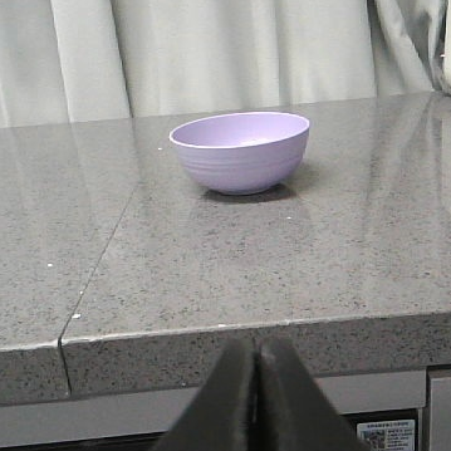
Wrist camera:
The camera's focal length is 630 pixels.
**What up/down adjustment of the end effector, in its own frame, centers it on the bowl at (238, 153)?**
Down: 6.1cm

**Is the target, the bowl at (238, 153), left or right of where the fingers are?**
Left

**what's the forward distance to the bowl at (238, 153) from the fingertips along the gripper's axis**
About 42.1cm

